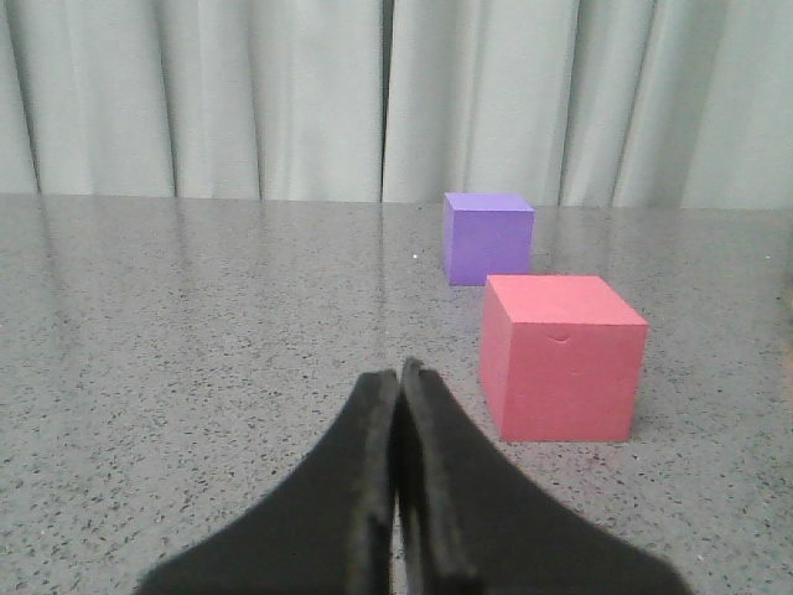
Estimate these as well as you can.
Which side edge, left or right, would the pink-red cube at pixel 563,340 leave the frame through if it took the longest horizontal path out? left
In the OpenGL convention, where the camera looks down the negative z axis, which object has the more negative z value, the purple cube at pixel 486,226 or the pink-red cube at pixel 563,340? the purple cube
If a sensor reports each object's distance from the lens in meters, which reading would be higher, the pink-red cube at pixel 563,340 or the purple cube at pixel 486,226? the purple cube
